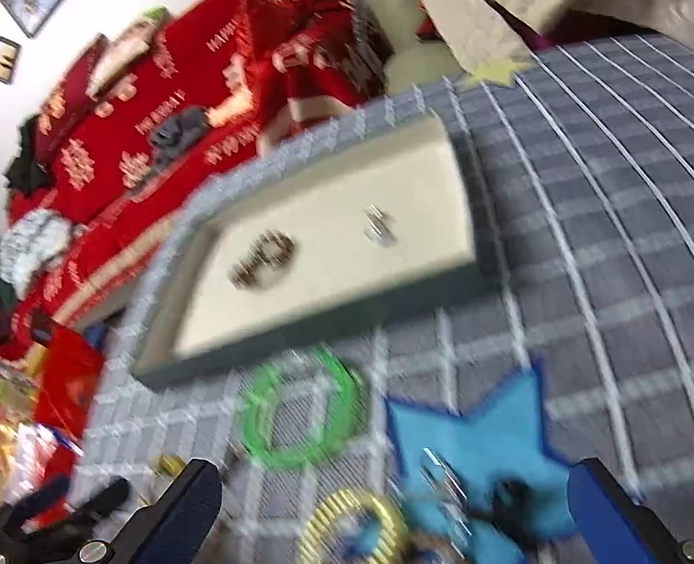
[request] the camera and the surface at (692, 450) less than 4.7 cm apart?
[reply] nope
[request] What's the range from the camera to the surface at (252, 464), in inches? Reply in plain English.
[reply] The estimated depth of the surface at (252, 464) from the camera is 8.8 in.
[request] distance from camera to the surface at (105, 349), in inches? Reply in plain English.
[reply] The surface at (105, 349) is at a depth of 25.7 in.
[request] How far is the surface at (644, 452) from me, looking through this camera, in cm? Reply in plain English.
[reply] The surface at (644, 452) appears at a camera distance of 12.5 cm.
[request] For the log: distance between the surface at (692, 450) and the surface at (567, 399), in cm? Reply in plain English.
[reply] The direct distance between the surface at (692, 450) and the surface at (567, 399) works out to 6.4 cm.
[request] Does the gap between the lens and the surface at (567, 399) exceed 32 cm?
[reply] nope
